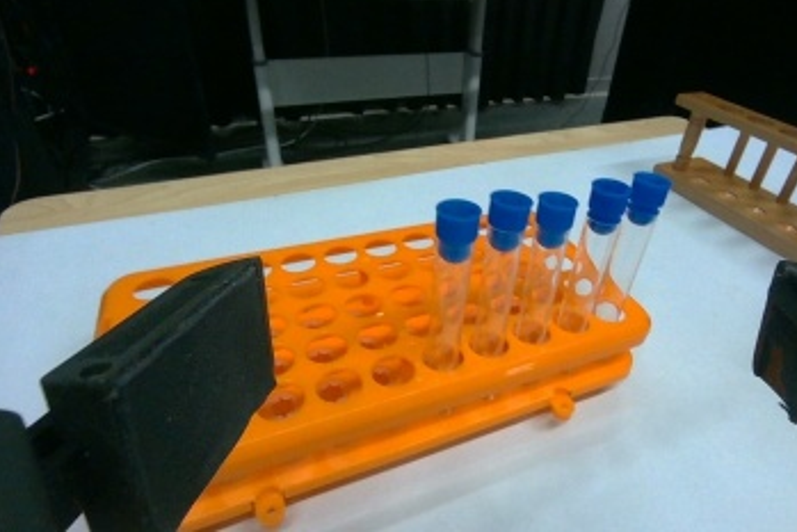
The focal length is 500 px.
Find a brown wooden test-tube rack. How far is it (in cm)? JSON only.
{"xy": [791, 229], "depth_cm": 41.3}
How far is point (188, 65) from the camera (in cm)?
140.0
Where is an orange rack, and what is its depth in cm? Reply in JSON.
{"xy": [359, 412], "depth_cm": 19.1}
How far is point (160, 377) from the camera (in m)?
0.061
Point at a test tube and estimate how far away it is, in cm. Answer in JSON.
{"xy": [510, 204], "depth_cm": 18.4}
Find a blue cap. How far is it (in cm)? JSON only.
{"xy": [457, 211], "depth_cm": 17.9}
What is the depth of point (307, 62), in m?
1.617
